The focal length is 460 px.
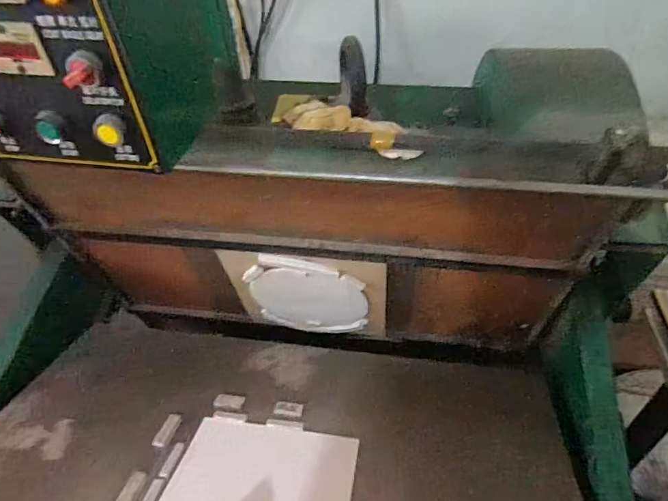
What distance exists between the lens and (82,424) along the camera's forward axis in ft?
2.523

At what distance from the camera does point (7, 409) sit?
32.55 inches

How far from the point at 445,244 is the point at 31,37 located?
61.4 cm

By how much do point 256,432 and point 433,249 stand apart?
1.393ft

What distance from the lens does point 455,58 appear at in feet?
6.556

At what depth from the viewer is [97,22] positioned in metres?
0.344

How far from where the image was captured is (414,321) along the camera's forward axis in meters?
1.019

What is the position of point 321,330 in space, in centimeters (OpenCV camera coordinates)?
(-2.6, 17.5, 99.5)

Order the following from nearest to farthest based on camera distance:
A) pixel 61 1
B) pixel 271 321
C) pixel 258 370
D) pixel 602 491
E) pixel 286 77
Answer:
pixel 61 1 → pixel 602 491 → pixel 258 370 → pixel 271 321 → pixel 286 77

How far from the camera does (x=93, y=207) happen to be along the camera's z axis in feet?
2.647

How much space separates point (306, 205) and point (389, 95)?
2.198ft

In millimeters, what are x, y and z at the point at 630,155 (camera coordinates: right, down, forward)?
(344, -110, 525)

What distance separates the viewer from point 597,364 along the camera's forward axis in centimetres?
74.6

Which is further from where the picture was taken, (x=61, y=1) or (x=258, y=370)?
(x=258, y=370)

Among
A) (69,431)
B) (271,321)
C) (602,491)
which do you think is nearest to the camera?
(602,491)

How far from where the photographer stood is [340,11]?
1803 millimetres

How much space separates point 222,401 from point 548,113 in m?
0.823

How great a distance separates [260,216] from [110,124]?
1.351 ft

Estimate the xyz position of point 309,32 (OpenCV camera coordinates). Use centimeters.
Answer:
(-10.0, -89.1, 186.0)

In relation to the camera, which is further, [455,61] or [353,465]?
[455,61]

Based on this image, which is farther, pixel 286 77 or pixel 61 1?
pixel 286 77

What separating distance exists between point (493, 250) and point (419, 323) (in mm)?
327

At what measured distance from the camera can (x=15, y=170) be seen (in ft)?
2.551
